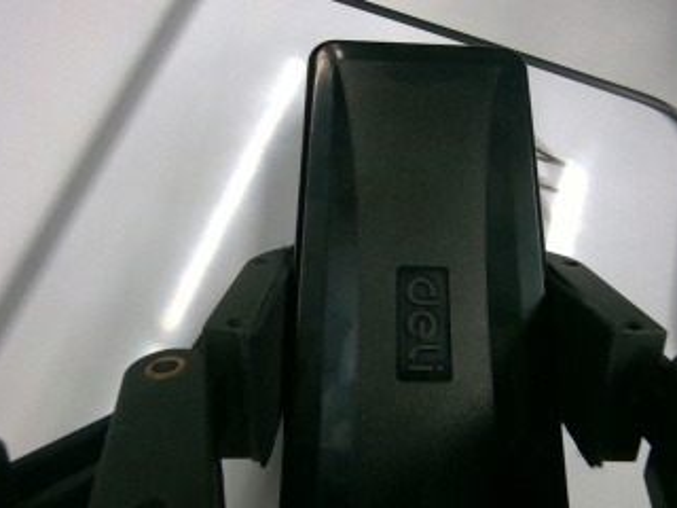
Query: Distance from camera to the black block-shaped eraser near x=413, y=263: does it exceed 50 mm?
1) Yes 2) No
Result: 1
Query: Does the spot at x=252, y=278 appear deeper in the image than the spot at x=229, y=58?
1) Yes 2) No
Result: 2
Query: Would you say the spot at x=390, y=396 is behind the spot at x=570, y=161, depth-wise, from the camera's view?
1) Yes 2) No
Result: 2
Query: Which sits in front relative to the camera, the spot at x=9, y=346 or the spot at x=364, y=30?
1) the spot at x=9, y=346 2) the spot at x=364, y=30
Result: 1
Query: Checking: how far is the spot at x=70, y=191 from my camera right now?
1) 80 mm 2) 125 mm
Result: 2
